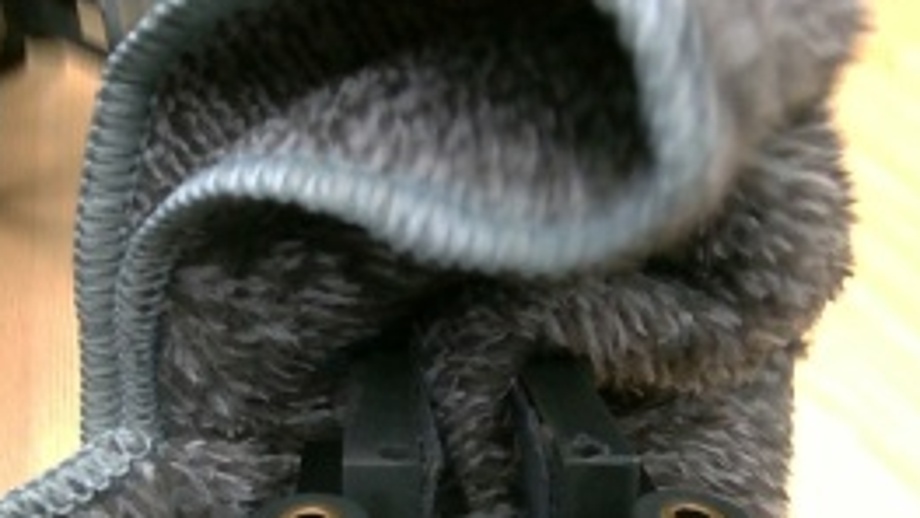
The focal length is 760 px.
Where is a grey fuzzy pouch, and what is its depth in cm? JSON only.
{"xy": [463, 141], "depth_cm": 7.7}
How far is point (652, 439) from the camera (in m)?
0.100
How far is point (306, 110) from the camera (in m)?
0.084
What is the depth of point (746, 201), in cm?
9.2
